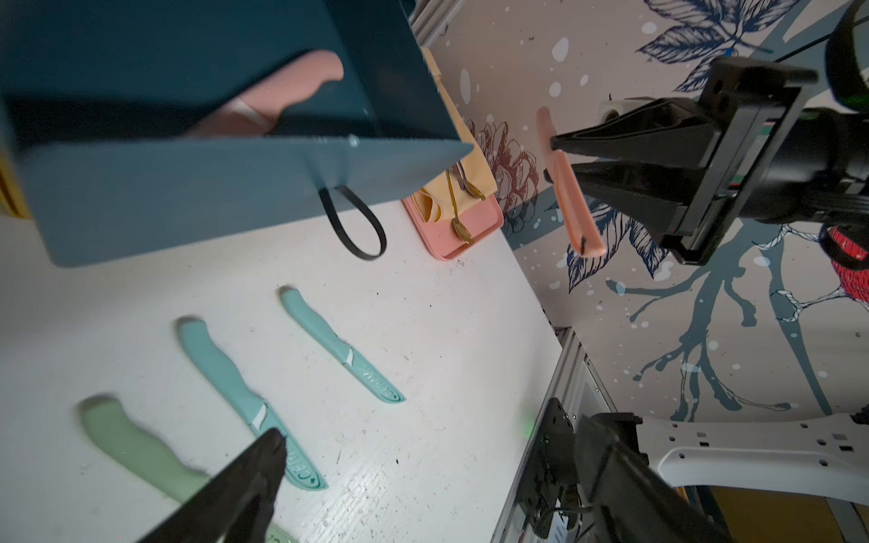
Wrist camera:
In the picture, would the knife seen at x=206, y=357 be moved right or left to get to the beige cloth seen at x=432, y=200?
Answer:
right
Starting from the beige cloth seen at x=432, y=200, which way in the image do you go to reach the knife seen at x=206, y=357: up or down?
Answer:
down
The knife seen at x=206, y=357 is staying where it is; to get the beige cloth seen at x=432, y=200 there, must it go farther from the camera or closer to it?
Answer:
closer
